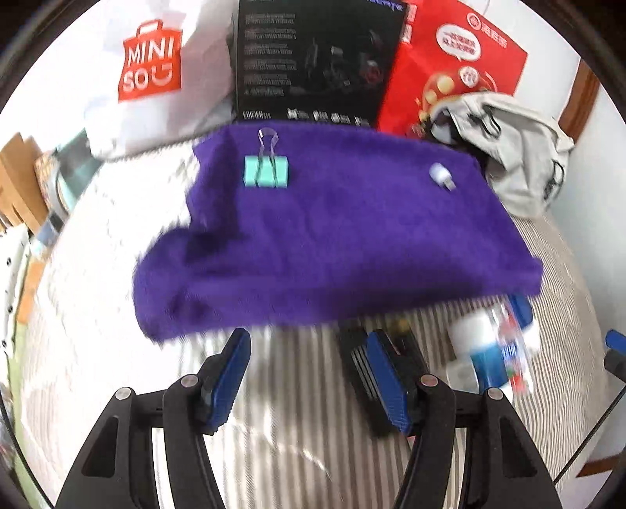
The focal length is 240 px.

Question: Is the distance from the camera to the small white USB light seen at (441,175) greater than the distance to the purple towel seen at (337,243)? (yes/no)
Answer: Yes

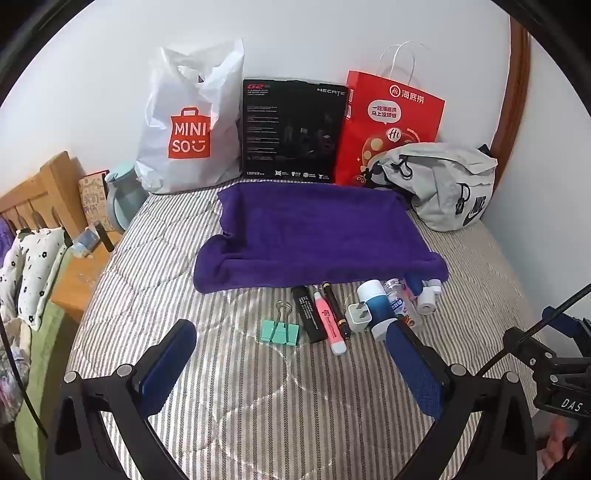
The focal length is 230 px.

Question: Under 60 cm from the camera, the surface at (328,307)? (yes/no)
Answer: Yes

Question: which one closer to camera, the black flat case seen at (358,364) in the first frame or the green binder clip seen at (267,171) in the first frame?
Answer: Checking the black flat case seen at (358,364) in the first frame against the green binder clip seen at (267,171) in the first frame, the one with less depth is the black flat case.

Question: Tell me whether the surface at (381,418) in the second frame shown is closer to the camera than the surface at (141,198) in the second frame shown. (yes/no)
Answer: Yes

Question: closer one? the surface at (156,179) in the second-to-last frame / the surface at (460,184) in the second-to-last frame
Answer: Of the surface at (156,179) in the second-to-last frame and the surface at (460,184) in the second-to-last frame, nearest the camera position is the surface at (156,179) in the second-to-last frame.

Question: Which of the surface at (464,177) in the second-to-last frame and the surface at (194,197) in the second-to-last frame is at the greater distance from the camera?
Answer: Of the surface at (464,177) in the second-to-last frame and the surface at (194,197) in the second-to-last frame, the one with the larger depth is the surface at (464,177) in the second-to-last frame.

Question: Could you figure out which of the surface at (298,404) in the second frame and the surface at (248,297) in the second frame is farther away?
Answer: Between the surface at (298,404) in the second frame and the surface at (248,297) in the second frame, the more distant from the lens is the surface at (248,297) in the second frame.

